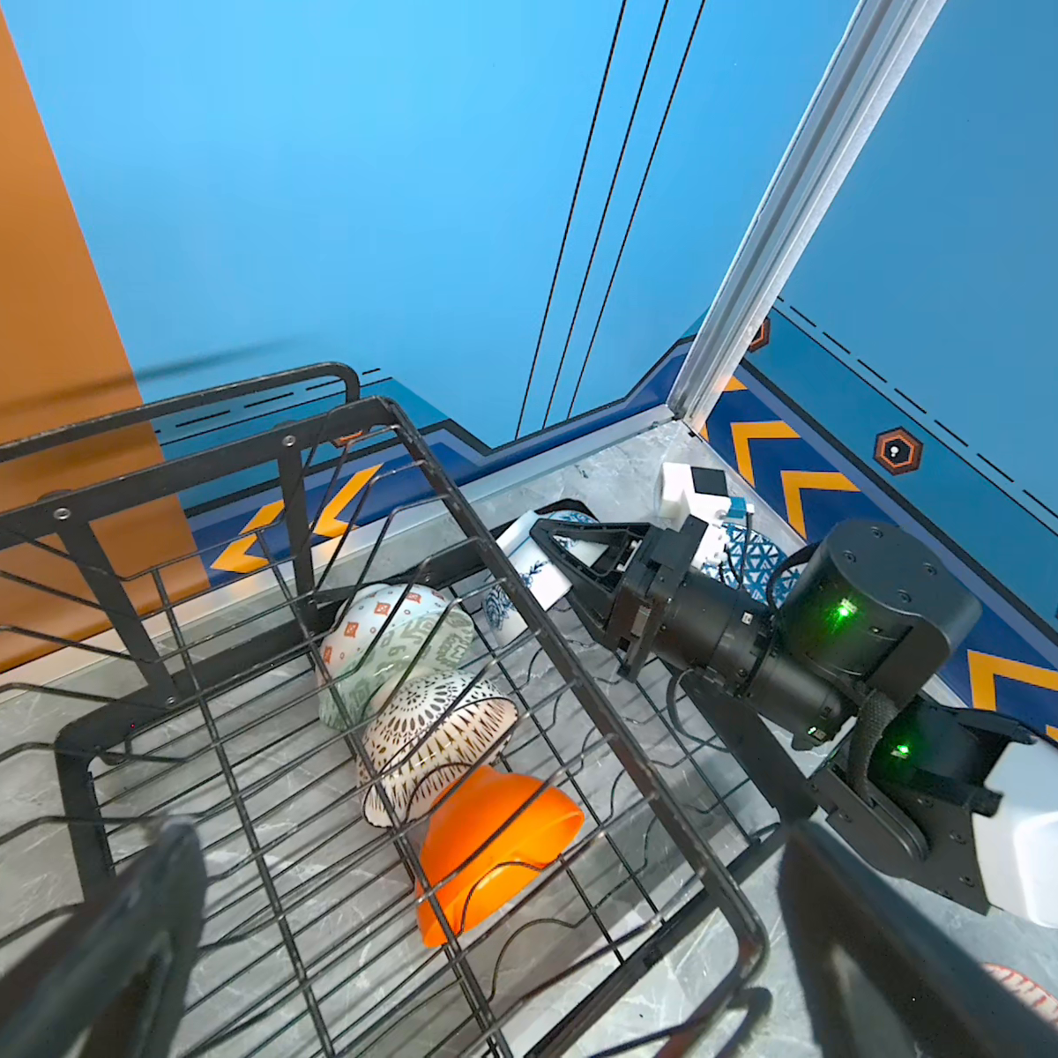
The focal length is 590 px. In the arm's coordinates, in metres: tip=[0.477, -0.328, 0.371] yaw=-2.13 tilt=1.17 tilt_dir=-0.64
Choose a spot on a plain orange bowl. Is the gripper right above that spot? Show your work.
Plain orange bowl: at (473, 809)
Where the gripper would land: (390, 1006)
Gap right in the picture: about 0.038 m
Gap up in the picture: about 0.085 m
Picture right, in the arm's axes = (cos(yaw), sin(yaw)) = (cos(-2.13), sin(-2.13)) = (-0.531, -0.848)
Picture up, in the arm's axes = (-sin(yaw), cos(yaw)) = (0.848, -0.531)
Move = gap right * picture right + gap up * picture up = 0.038 * (-0.531, -0.848) + 0.085 * (0.848, -0.531) = (0.052, -0.077) m
Target = tip + move = (0.477, -0.328) + (0.052, -0.077) = (0.529, -0.405) m
Distance to move = sqrt(0.052^2 + (-0.077)^2) = 0.093 m
Lined up (within 0.02 m)? 0.093 >= 0.02, so no
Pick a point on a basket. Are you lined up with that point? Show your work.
Basket: at (3, 813)
Where the gripper would land: (390, 1006)
Gap right in the picture: about -0.257 m
Gap up in the picture: about 0.094 m
Picture right, in the arm's axes = (cos(yaw), sin(yaw)) = (cos(-2.13), sin(-2.13)) = (-0.531, -0.848)
Picture up, in the arm's axes = (-sin(yaw), cos(yaw)) = (0.848, -0.531)
Move = gap right * picture right + gap up * picture up = -0.257 * (-0.531, -0.848) + 0.094 * (0.848, -0.531) = (0.216, 0.168) m
Target = tip + move = (0.477, -0.328) + (0.216, 0.168) = (0.693, -0.160) m
Distance to move = sqrt(0.216^2 + 0.168^2) = 0.274 m
Lined up (within 0.02 m)? 0.274 >= 0.02, so no
